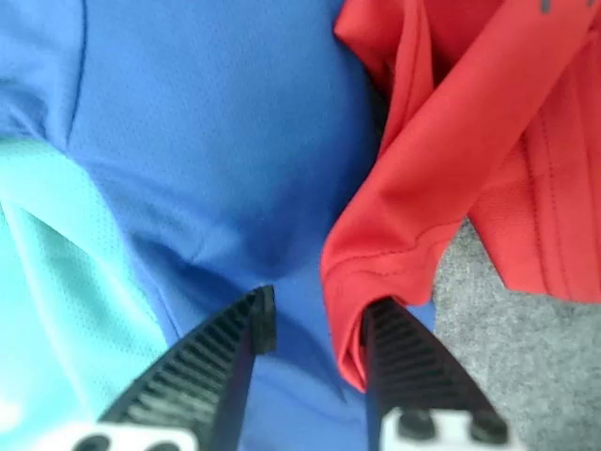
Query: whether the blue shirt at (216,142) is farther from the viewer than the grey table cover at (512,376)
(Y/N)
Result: N.
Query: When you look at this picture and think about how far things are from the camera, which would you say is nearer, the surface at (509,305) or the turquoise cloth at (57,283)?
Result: Going with the turquoise cloth at (57,283).
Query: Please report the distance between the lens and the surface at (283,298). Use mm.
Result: Around 142 mm.
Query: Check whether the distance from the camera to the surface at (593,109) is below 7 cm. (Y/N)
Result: N.
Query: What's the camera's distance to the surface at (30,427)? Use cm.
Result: 14.7 cm or so.
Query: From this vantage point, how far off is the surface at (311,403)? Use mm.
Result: Maybe 164 mm.
